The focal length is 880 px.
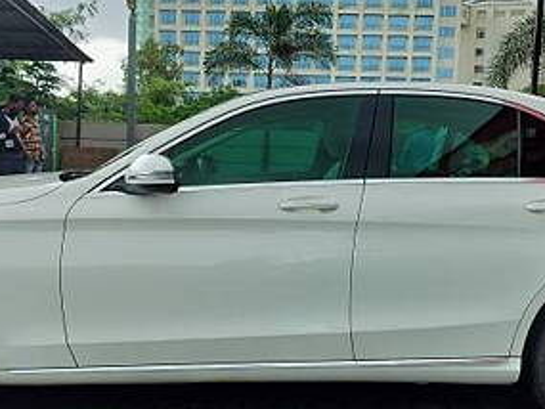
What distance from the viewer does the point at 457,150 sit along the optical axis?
4.00 metres

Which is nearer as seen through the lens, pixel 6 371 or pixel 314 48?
pixel 6 371

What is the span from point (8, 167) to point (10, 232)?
37.8 feet

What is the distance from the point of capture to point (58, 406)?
14.3ft

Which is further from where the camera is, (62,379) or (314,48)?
(314,48)

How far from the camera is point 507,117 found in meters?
4.04

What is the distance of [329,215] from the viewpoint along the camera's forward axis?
3.84m

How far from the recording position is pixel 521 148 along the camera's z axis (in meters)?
4.02

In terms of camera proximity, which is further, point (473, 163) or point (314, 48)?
point (314, 48)

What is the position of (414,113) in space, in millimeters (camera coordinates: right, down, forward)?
(652, -417, 4030)

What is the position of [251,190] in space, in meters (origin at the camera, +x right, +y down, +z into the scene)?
(-0.09, -0.06, 3.87)

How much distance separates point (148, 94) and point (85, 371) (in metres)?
30.7

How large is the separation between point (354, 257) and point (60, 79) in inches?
1062

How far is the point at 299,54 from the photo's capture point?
96.2ft

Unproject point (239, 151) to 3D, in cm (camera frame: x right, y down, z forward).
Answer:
(-14, -23, 395)

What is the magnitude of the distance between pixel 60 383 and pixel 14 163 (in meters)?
11.5

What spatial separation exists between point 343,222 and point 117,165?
3.41ft

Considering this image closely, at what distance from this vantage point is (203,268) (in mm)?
3801

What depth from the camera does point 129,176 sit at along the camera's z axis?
3.81 m

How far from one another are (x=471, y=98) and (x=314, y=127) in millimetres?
744

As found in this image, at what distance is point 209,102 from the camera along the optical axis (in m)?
22.2
